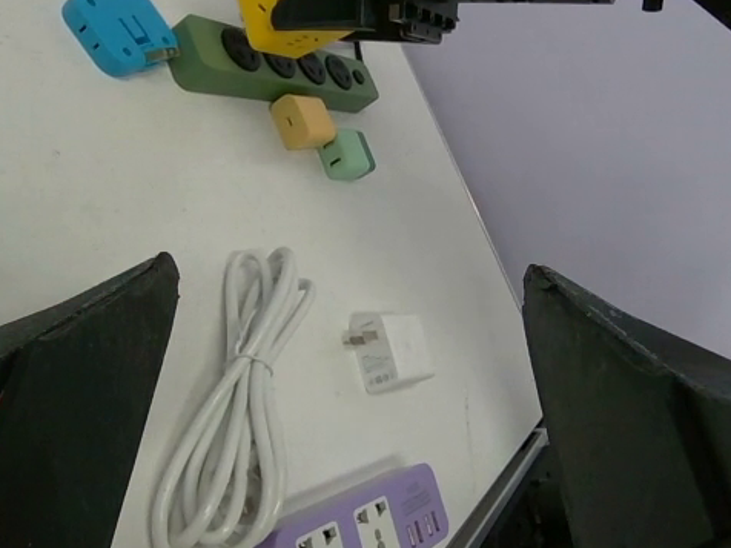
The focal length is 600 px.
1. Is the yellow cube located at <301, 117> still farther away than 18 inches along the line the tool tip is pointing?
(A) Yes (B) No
(B) No
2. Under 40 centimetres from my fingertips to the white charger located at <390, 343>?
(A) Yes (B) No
(A) Yes
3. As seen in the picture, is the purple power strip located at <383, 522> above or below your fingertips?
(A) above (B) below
(B) below
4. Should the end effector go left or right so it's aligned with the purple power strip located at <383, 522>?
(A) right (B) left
(A) right
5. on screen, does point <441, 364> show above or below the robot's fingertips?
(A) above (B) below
(B) below
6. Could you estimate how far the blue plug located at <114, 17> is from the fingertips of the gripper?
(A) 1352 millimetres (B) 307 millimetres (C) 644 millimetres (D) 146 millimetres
(B) 307 millimetres
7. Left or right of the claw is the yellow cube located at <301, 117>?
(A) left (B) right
(A) left
